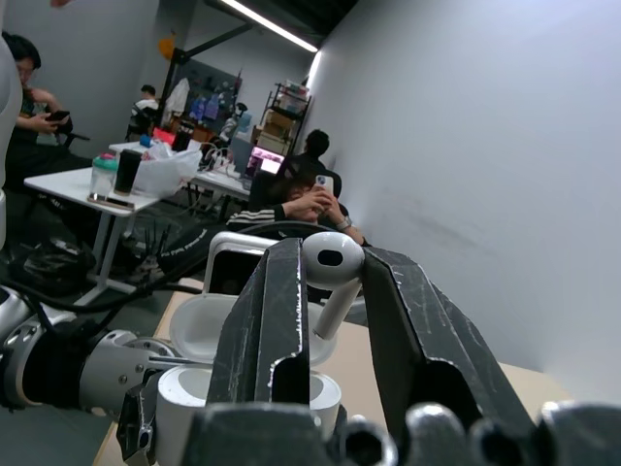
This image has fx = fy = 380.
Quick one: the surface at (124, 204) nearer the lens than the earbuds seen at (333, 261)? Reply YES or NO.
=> NO.
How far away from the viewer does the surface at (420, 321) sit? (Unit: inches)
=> About 2.6 in.
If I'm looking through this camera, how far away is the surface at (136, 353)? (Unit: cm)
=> About 25.4 cm.
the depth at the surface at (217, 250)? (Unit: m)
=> About 0.199 m from the camera.
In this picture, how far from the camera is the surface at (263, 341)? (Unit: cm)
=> Its depth is about 6.1 cm.
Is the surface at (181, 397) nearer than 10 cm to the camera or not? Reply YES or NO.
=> NO.
